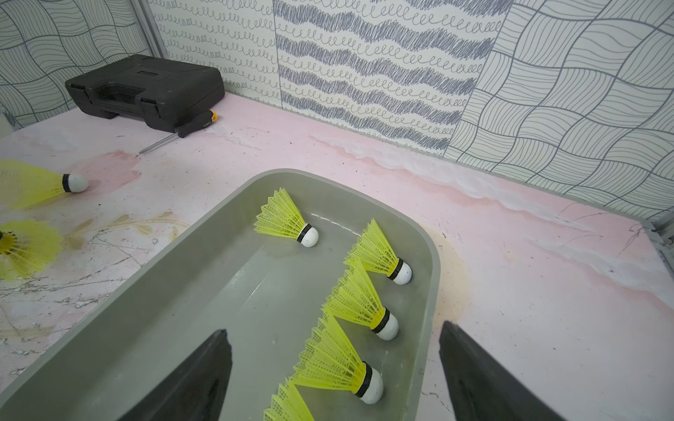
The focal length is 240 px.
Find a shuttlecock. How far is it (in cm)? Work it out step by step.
Position in the image: (373, 250)
Edges: (358, 240), (411, 277)
Size in pixels = sqrt((411 - 358)^2 + (277 - 240)^2) = 65 px
Physical size: about 7.8 cm
Depth = focal length * physical size / size in pixels = 240 * 7.8 / 65 = 28.8 cm
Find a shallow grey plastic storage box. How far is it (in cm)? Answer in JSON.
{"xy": [232, 278], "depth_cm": 28.6}
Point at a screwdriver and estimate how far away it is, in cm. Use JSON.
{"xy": [204, 119], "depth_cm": 48.9}
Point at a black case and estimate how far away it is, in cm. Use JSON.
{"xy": [162, 91], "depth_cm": 45.6}
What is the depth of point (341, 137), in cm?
51.3
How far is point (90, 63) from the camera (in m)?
0.554
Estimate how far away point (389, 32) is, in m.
0.422
